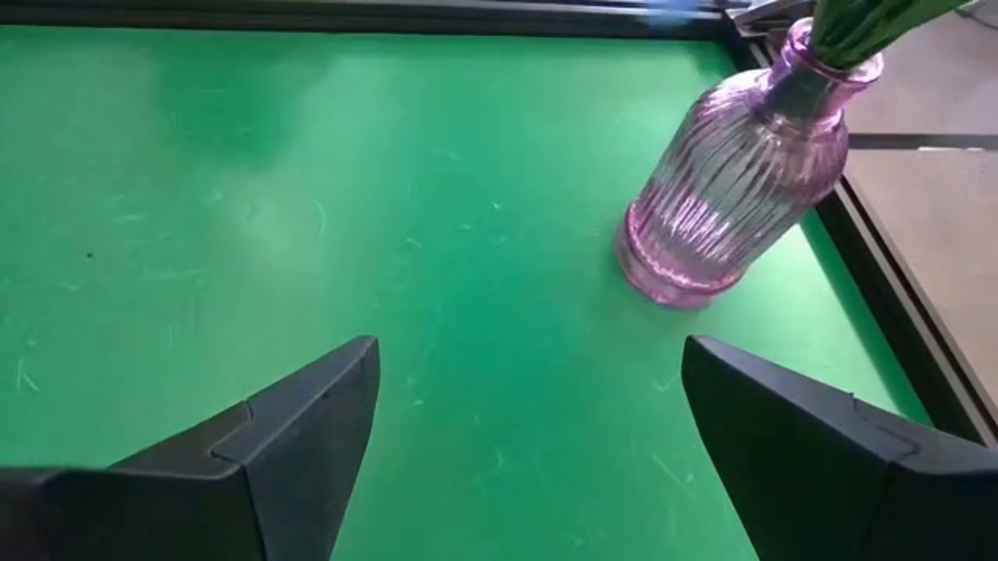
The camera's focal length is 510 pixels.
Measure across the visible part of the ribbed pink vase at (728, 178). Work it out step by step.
Physical size ≈ 12.3 cm
Edge pixels: (627, 277), (841, 70)
Size in the image = √((841 - 627)² + (277 - 70)²) = 298 px
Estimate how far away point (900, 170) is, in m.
1.617
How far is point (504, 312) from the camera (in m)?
0.236
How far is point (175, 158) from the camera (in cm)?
24.1
